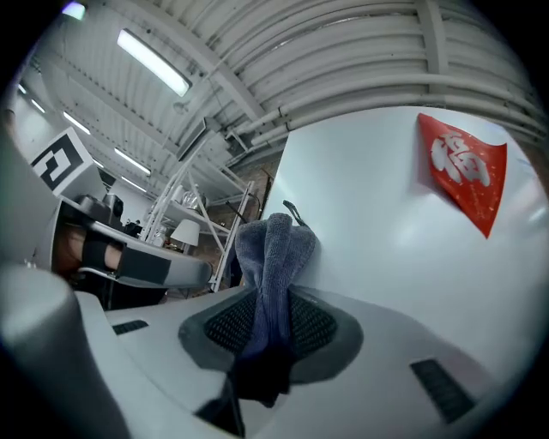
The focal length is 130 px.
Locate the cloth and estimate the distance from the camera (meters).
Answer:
[273, 267], 0.095 meters

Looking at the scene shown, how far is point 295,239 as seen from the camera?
10.6 centimetres

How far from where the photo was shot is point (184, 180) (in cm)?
125.2

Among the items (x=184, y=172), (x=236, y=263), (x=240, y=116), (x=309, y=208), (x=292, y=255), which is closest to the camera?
(x=292, y=255)

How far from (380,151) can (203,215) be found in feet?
3.347

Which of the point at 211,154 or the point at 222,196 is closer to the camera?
the point at 222,196

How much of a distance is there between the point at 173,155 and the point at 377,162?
10.391 ft

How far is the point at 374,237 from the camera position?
0.102 m

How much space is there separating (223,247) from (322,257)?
123.1 cm

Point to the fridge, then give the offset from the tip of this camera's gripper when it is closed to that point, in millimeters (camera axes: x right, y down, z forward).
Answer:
(385, 231), offset (109, -45, -9)

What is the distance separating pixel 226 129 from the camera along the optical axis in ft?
5.171

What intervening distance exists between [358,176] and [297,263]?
0.124 m

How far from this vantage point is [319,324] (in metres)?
0.063

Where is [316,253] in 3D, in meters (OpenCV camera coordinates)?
(0.043, 0.031, 0.126)

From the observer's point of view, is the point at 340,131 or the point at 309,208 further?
the point at 340,131

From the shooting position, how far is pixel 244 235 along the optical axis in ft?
0.389

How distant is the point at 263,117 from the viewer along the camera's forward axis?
1055 millimetres

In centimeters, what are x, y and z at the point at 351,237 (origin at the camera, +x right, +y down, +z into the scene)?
(7.4, 1.5, 11.4)

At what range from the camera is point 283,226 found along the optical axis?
0.102 metres
